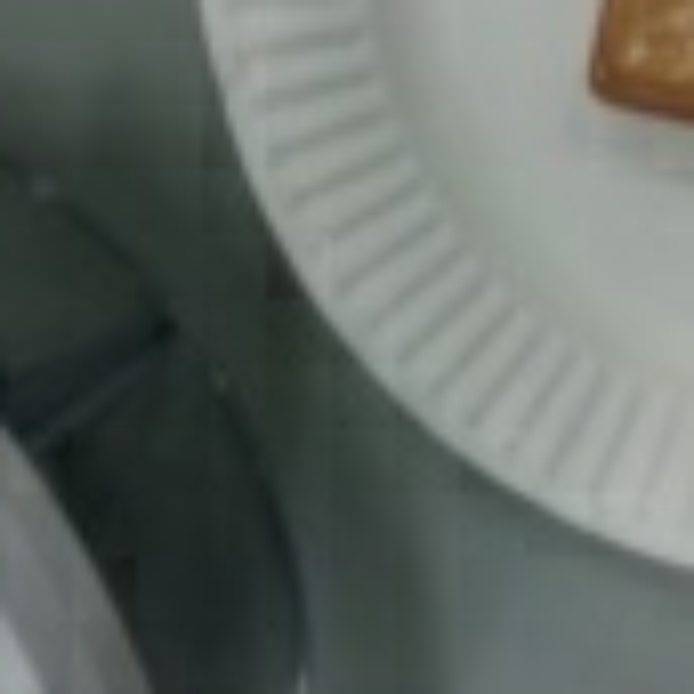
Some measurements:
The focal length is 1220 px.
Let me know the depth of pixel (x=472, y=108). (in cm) Around 23 centimetres
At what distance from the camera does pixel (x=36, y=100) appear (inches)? Around 11 inches
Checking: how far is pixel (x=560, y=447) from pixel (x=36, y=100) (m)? Around 0.14 metres
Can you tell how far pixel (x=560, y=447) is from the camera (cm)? Around 23 centimetres
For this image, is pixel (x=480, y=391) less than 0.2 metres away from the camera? No
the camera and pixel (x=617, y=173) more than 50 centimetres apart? No
